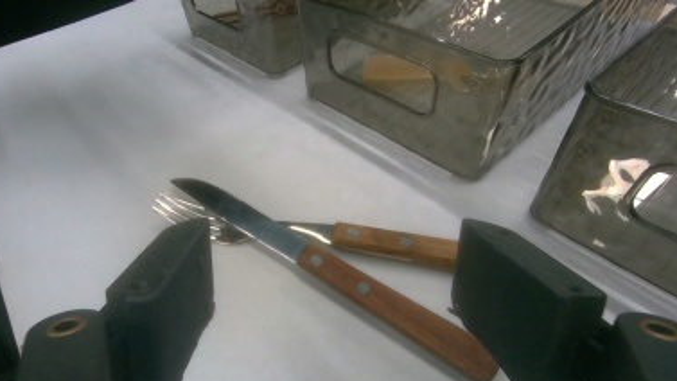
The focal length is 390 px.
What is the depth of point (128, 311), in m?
0.065
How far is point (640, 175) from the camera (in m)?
0.154
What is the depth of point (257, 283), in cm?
20.2
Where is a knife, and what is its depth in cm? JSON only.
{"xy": [426, 327], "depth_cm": 16.6}
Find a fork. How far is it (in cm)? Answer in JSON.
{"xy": [422, 250], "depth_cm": 19.0}
